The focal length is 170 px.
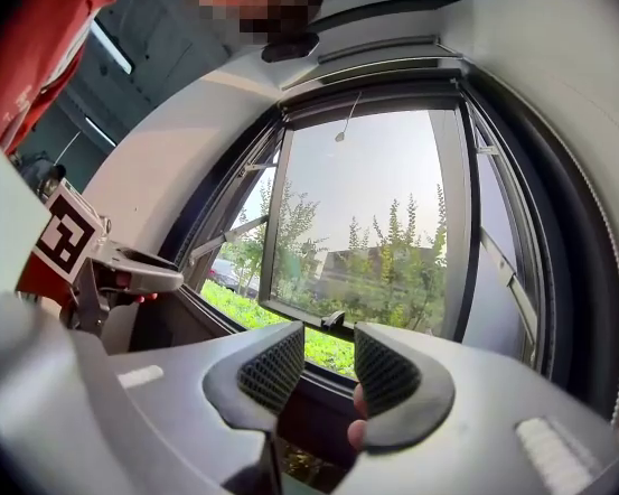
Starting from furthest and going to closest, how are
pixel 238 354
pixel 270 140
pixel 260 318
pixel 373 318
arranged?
pixel 260 318 > pixel 270 140 > pixel 373 318 > pixel 238 354

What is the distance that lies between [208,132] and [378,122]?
0.552 m

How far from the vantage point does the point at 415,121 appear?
1.333ft

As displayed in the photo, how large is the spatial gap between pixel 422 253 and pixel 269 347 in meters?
0.472

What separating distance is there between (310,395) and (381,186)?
20.51 inches

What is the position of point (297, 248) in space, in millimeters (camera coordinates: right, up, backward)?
(-46, -2, -624)

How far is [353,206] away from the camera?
51.9 centimetres

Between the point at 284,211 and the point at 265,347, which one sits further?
the point at 284,211

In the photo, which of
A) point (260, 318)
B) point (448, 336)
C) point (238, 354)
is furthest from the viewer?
point (260, 318)

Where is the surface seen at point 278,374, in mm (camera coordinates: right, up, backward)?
(-18, -69, -81)

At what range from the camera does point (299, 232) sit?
62.1 cm

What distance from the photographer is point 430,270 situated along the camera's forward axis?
39.7cm

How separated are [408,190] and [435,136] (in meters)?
0.210

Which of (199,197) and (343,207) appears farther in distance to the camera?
(343,207)

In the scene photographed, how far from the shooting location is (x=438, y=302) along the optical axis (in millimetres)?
379

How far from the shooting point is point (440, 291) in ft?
1.238

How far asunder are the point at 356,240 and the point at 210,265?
0.464 m

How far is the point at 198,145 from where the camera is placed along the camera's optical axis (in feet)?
1.315

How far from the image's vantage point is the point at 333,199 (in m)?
0.554

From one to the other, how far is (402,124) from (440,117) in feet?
0.433

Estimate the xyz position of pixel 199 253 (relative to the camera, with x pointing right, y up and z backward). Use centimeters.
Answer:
(-31.4, -1.9, -44.8)

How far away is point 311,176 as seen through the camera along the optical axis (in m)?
0.601

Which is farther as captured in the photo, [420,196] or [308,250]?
[308,250]
